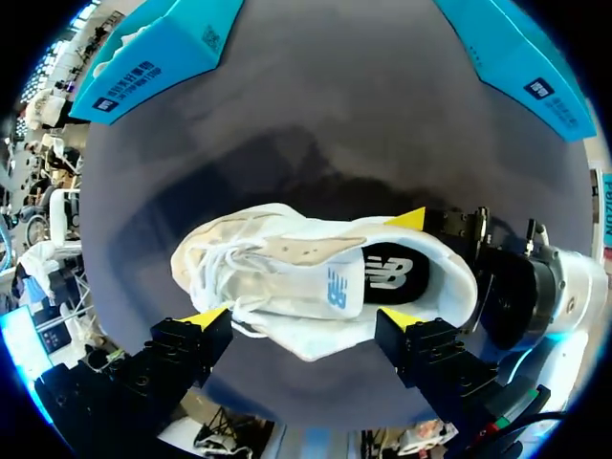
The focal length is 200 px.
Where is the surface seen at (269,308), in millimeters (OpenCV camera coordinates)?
(-26, 54, 139)

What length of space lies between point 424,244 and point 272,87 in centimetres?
24.2

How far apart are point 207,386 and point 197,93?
1.747 feet

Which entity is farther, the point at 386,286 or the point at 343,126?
the point at 343,126

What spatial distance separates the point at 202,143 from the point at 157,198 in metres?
0.115

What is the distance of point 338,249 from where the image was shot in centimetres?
11.5

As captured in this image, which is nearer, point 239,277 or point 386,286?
point 239,277

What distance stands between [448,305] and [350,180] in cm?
15.3

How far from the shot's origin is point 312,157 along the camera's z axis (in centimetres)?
20.8

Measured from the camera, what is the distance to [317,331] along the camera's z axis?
0.127 meters

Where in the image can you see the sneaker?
(278, 272)

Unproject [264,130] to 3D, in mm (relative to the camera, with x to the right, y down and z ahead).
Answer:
(-47, -121, 212)

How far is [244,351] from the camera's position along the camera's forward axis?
0.255 meters

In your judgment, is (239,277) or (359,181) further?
(359,181)

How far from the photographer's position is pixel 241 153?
0.220 m

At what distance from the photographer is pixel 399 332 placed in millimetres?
77

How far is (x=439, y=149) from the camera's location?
18.3cm

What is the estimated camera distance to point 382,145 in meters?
0.195
